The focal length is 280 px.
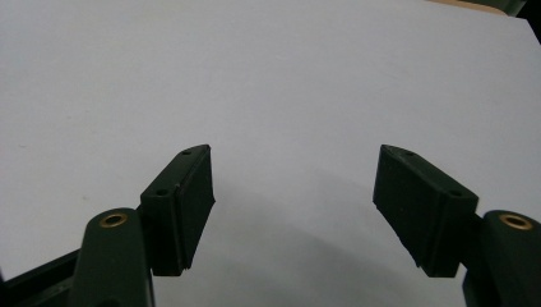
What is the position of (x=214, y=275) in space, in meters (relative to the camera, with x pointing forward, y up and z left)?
(0.107, -0.047, 0.021)

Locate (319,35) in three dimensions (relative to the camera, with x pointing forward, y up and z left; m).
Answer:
(0.238, 0.102, -0.043)

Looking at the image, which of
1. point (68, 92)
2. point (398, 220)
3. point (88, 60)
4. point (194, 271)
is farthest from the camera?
point (88, 60)

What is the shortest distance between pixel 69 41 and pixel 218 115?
14.5 cm

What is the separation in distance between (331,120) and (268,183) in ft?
0.199

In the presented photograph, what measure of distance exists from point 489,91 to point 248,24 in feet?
0.642

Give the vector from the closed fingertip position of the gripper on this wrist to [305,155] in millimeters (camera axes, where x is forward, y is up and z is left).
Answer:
(37, 8, -10)

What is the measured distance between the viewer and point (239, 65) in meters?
0.200

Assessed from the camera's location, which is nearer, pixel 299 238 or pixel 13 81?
pixel 299 238

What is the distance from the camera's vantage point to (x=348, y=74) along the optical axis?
7.93 inches

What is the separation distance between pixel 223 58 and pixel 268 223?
136 millimetres

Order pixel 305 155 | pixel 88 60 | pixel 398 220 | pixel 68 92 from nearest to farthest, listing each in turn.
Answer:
pixel 398 220 < pixel 305 155 < pixel 68 92 < pixel 88 60

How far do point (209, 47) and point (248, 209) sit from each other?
144mm

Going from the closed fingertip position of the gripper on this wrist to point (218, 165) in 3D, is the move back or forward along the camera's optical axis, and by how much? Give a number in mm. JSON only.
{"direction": "forward", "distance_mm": 29}

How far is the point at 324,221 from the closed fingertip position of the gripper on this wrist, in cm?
3.0

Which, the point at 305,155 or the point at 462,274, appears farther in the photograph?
the point at 305,155

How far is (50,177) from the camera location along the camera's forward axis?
0.432 feet

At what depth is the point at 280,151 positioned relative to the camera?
150 mm

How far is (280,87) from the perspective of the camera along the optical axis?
0.613ft

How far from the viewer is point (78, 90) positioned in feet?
0.570

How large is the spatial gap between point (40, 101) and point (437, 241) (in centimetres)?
21.1

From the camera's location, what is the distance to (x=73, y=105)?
16.4cm

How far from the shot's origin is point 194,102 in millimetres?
171

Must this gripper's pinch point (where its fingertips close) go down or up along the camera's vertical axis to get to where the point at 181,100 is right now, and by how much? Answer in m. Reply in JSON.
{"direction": "up", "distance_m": 0.042}

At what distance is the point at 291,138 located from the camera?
0.156 m

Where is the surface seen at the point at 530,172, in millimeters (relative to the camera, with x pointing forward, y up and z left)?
(151, -10, -144)

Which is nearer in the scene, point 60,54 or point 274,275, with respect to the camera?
point 274,275
